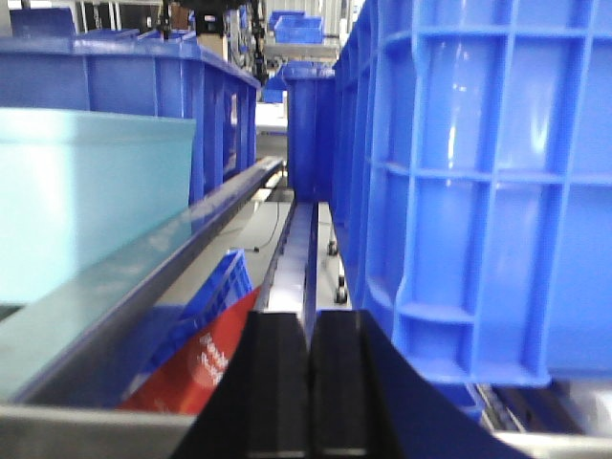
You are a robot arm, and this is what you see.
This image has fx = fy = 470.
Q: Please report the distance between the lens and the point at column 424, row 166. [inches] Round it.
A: 8
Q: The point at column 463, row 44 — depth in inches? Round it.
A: 7
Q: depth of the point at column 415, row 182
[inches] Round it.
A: 8
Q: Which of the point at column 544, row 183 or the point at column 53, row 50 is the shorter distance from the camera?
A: point at column 544, row 183
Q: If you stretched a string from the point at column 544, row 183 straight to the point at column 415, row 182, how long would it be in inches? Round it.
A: 2
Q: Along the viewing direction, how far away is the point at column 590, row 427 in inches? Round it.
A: 9
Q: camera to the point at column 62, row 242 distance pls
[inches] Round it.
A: 10
